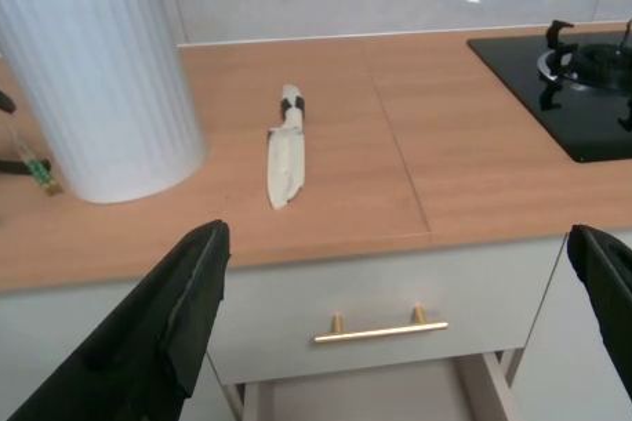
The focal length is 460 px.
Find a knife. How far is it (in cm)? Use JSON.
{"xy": [286, 135], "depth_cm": 45.7}
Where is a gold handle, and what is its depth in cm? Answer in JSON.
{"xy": [421, 325], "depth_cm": 42.5}
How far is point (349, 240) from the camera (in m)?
0.353
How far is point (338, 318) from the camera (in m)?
0.427
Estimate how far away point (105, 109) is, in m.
0.349
